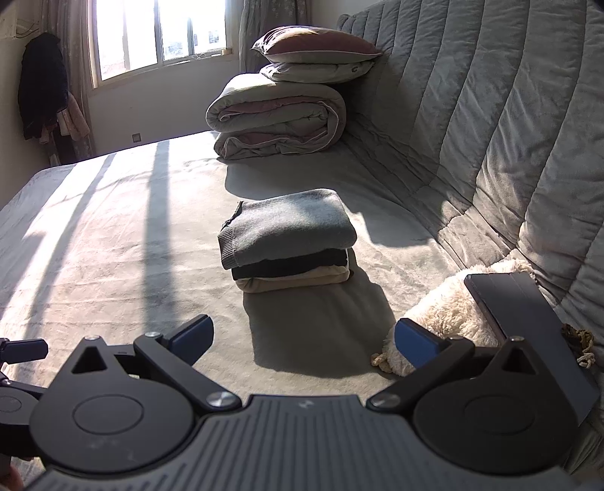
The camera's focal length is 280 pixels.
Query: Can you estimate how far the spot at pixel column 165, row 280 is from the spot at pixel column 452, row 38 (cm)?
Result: About 85.9 cm apart.
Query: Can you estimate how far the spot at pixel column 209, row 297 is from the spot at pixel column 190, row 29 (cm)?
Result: About 264.8 cm apart.
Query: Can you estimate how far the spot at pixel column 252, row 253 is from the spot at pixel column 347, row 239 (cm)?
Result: About 14.3 cm apart.
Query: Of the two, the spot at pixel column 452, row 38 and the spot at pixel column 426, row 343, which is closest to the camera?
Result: That would be the spot at pixel column 426, row 343.
